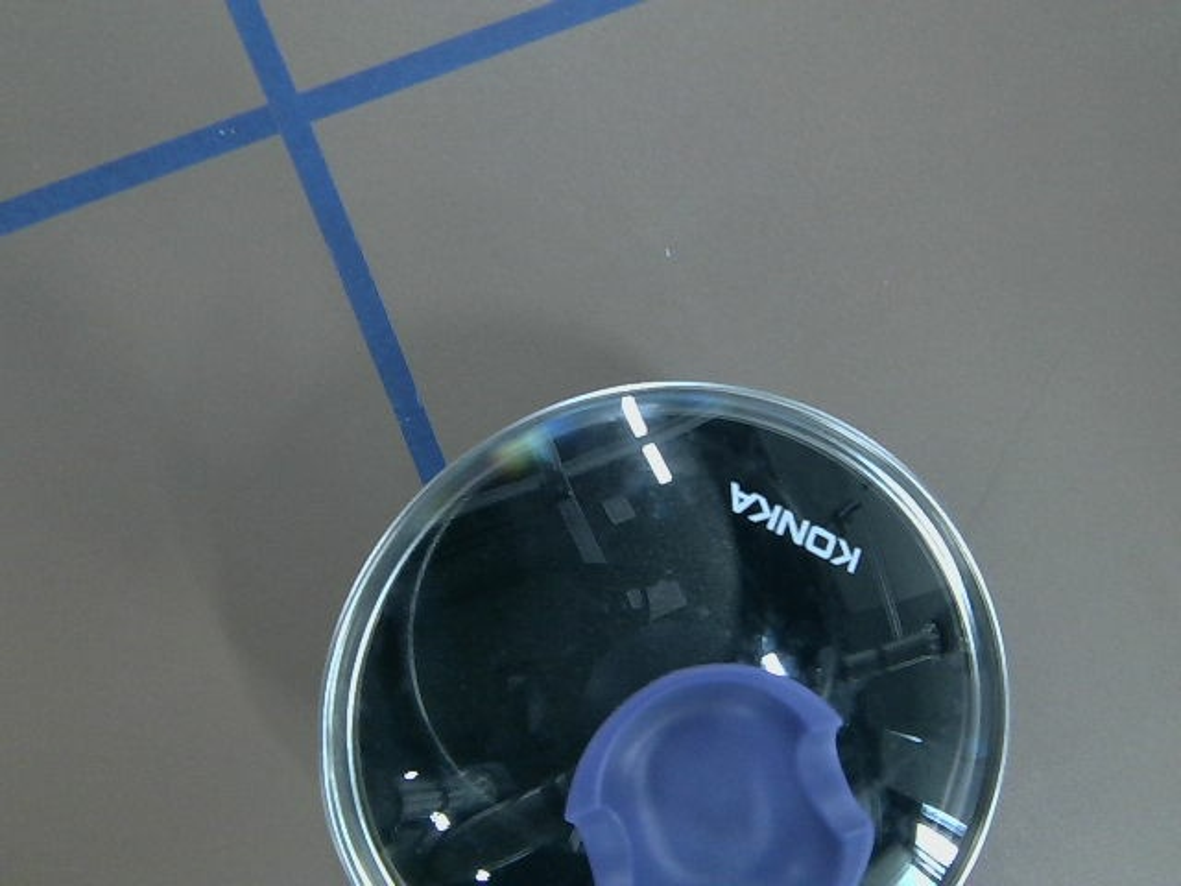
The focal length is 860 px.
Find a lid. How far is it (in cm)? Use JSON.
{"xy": [646, 534], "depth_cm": 23.5}
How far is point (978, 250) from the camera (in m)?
0.307
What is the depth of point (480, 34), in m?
0.286
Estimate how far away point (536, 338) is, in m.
0.293
